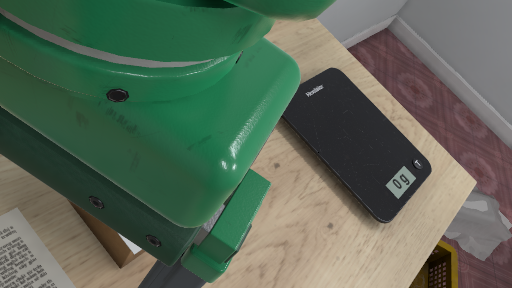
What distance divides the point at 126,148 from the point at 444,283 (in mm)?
1972

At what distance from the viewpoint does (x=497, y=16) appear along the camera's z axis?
2389mm

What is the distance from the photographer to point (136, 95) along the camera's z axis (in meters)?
0.083

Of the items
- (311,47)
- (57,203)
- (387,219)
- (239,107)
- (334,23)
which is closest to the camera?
(239,107)

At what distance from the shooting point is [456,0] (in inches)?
97.90

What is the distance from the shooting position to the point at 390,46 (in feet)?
8.804

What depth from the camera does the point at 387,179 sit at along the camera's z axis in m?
0.602

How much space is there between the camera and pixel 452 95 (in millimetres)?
2675

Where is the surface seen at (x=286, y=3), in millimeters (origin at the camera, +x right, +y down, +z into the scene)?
(4, -19, 60)

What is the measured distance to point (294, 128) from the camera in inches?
22.89

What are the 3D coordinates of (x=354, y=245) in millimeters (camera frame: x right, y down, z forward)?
(120, 123, 538)

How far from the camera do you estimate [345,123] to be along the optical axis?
24.80 inches

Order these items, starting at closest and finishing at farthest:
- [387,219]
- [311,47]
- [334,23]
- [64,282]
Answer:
[64,282]
[387,219]
[311,47]
[334,23]

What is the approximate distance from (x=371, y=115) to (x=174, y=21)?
2.062ft

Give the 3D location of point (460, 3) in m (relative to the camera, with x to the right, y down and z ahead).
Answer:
(1.145, -0.787, 2.480)

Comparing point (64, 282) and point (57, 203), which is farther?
point (57, 203)

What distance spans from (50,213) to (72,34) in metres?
0.386

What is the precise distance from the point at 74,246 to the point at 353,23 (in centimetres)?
200.7

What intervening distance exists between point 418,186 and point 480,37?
223.0 cm

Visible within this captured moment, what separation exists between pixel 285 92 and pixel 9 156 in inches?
2.96

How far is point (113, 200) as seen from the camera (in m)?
0.110

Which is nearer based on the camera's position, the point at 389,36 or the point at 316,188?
the point at 316,188

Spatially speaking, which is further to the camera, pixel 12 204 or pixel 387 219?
pixel 387 219
